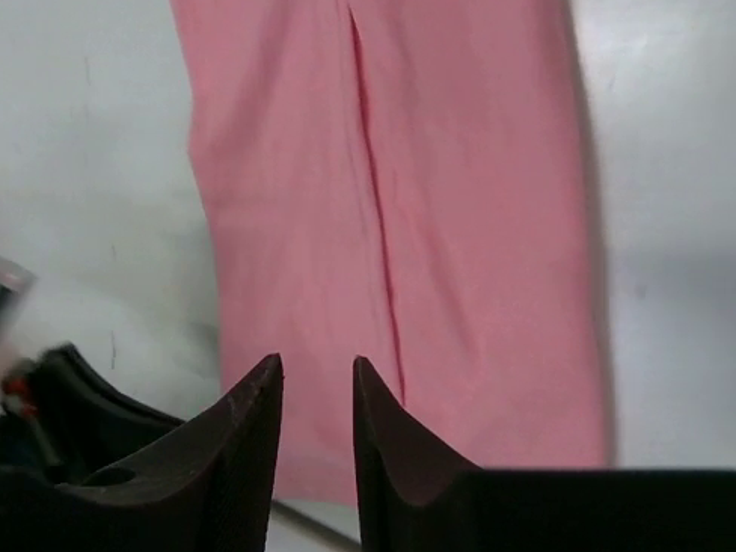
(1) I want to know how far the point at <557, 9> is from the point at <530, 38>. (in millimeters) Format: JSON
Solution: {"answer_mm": 13}
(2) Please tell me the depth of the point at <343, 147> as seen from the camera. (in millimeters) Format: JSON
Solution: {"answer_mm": 287}
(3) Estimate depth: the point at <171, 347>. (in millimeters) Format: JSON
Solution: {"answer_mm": 441}
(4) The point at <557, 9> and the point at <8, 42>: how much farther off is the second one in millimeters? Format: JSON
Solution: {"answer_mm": 244}
